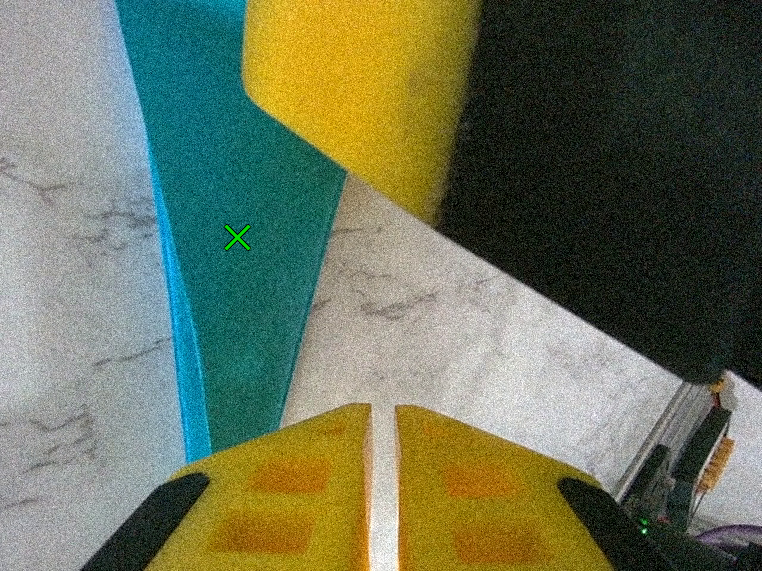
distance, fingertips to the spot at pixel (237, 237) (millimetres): 48
